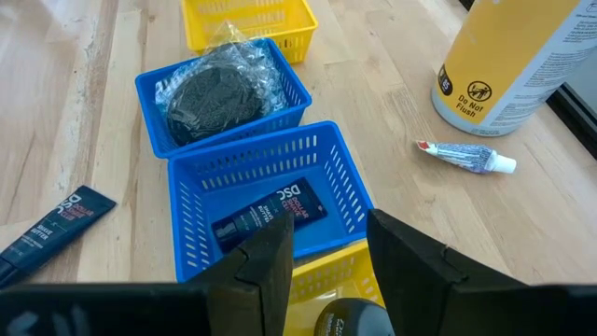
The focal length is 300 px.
> Based on the photo, which is farther from the gripper's fingertips: the blue tray at column 225, row 175 or the yellow canister?
yellow canister
> Seen from the wrist camera, is moving the dark tube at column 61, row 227 toward the blue tray at column 225, row 175 a move to the right or to the left?
right
> Down or up in the image: which way moves the gripper away from the dark tube?
up
